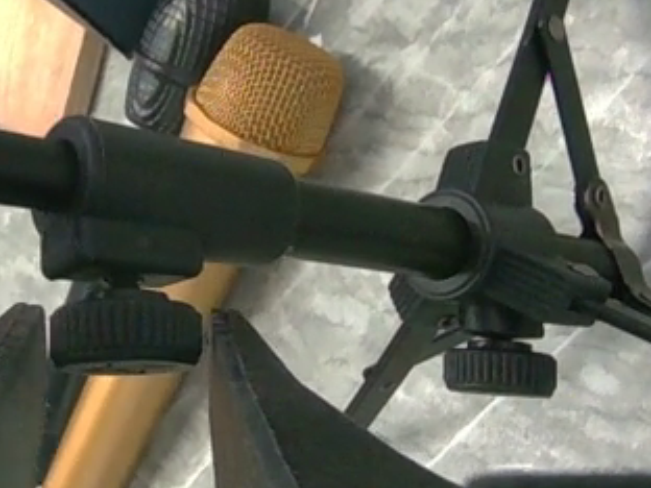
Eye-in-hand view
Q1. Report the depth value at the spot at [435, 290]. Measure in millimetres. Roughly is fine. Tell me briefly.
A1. 186 mm, roughly.

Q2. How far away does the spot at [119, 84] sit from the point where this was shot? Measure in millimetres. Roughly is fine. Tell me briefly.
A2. 414 mm or so.

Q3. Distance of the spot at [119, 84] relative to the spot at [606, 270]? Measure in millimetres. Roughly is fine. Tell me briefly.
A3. Looks like 271 mm.

